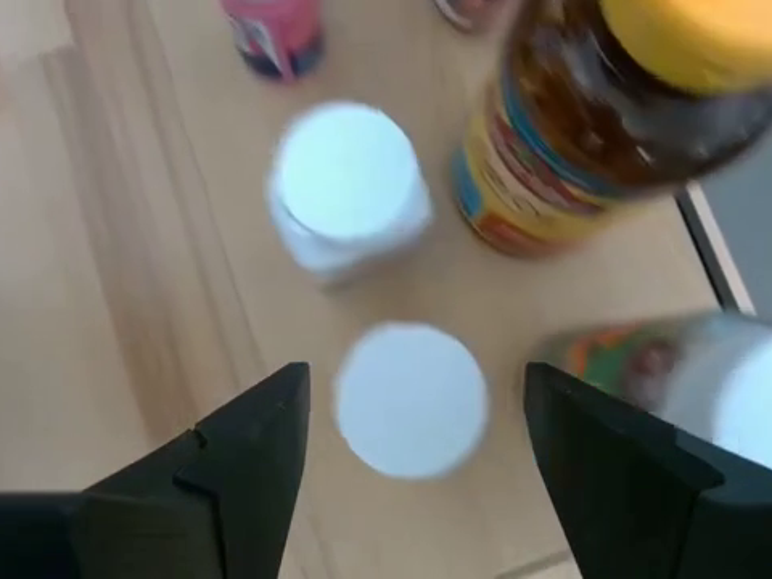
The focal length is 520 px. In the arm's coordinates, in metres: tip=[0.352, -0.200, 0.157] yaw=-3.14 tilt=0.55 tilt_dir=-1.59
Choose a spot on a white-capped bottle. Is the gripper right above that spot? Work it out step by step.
White-capped bottle: at (409, 399)
Spot straight below the gripper: (408, 383)
Error right in the picture ≈ 0.000 m
Error up in the picture ≈ -0.005 m
Picture right, in the arm's axes = (cos(yaw), sin(yaw)) = (cos(-3.14), sin(-3.14)) = (-1.000, -0.002)
Picture up, in the arm's axes = (-sin(yaw), cos(yaw)) = (0.002, -1.000)
Move = error right · picture right + error up · picture up = 0.000 · (-1.000, -0.002) + (-0.005) · (0.002, -1.000) = (0.000, 0.005) m
Target = tip + move = (0.352, -0.200) + (0.000, 0.005) = (0.352, -0.195) m
Length of the move = √(0.000² + 0.005²) = 0.005 m
Lined up (within 0.02 m)? 0.005 < 0.02, so yes
